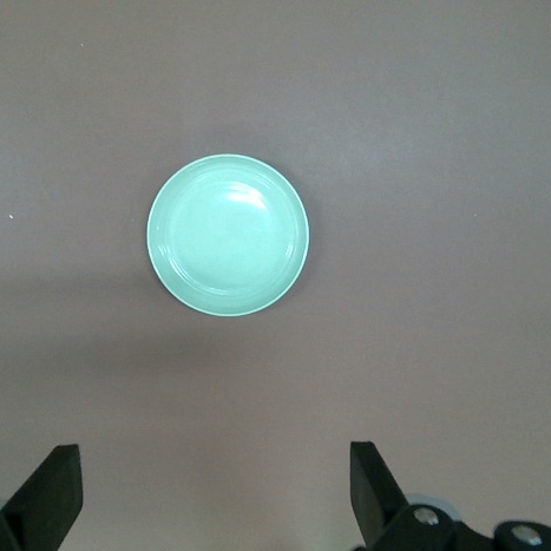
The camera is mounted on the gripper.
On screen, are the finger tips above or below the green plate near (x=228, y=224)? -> Below
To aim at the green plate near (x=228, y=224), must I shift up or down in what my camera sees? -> Up
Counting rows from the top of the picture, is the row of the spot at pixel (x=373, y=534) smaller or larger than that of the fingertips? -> Larger
